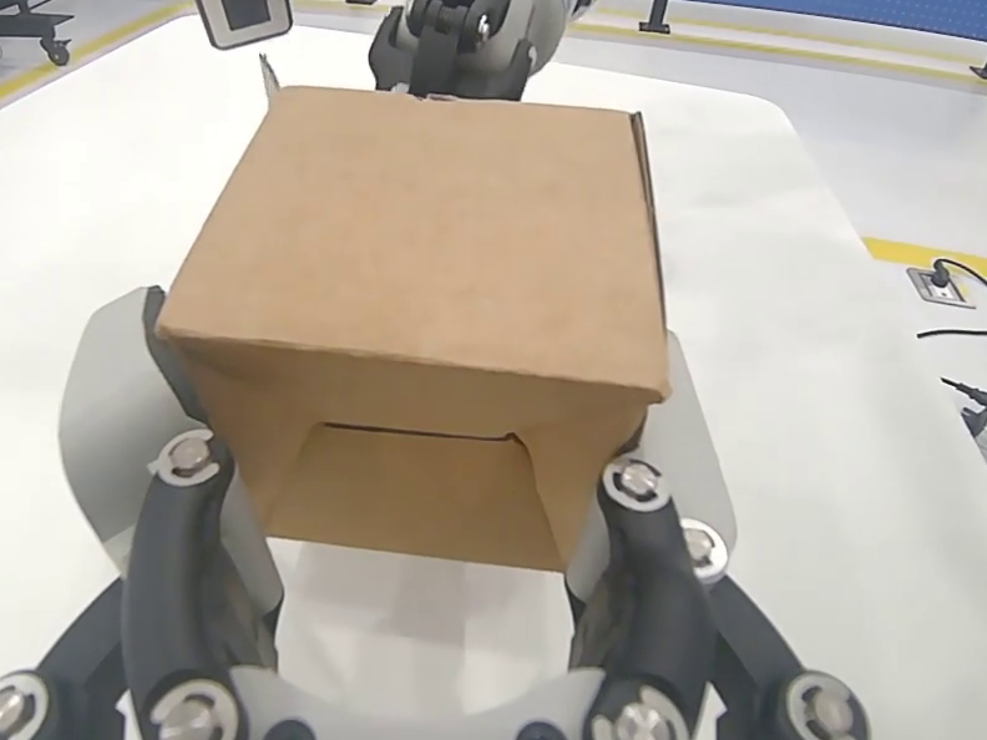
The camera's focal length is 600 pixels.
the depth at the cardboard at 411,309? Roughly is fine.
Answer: The depth is 9 centimetres.
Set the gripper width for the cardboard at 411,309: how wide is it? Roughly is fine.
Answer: Probably around 8 centimetres.
